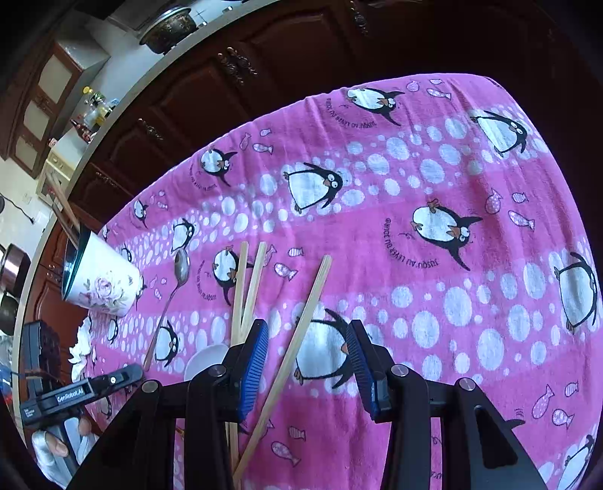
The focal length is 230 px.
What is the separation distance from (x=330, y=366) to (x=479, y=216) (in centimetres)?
14.7

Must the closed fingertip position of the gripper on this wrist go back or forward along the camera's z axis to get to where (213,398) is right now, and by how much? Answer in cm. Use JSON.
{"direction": "back", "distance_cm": 6.6}

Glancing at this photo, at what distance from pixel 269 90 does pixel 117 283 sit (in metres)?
0.741

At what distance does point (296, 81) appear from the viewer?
23.47 inches

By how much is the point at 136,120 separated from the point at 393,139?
3.127ft

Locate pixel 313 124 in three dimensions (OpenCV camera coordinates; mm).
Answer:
(9, -142, 199)

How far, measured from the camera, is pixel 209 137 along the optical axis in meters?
0.755

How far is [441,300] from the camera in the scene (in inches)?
4.89

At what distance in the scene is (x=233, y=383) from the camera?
0.074 meters

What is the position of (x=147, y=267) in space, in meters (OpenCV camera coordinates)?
(-0.240, 0.000, 0.299)

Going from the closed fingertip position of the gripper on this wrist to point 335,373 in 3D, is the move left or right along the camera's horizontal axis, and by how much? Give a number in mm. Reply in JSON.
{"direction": "right", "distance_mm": 19}

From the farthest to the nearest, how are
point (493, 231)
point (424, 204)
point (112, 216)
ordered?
point (112, 216)
point (424, 204)
point (493, 231)

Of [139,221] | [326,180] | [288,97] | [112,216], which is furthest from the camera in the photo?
[112,216]

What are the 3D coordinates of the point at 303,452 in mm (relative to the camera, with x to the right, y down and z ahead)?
(0, 123, 119)

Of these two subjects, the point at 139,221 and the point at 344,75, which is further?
the point at 344,75

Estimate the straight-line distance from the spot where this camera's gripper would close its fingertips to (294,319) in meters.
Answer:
0.035

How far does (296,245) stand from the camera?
19.5 centimetres

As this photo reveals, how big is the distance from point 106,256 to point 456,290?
0.406 meters

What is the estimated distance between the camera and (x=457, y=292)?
12.1cm

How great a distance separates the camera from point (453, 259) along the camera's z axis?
130 mm

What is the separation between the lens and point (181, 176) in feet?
0.886

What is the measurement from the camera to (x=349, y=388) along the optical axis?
12.9cm

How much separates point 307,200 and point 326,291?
0.298ft

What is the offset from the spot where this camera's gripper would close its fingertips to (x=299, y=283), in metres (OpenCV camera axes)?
(-0.005, -0.025, 0.047)

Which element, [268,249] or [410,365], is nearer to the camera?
[410,365]

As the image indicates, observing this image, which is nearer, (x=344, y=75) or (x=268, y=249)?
(x=268, y=249)

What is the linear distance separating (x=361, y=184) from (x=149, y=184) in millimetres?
1107
